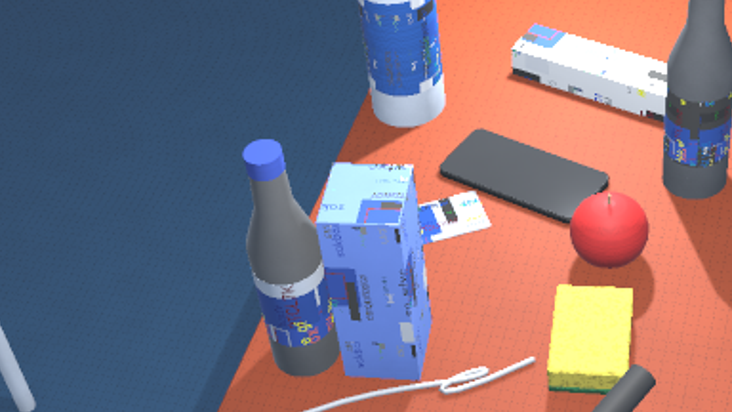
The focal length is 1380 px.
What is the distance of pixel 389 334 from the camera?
1.145 m

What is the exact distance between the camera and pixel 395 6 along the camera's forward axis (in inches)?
52.58

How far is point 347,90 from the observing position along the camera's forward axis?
8.796 ft

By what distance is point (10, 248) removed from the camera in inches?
96.82

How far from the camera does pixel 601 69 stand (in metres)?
1.410

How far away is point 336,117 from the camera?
2625mm

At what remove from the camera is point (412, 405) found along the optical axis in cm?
116.0

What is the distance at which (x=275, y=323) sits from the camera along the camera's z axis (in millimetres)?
1159

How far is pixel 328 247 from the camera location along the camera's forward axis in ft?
3.564
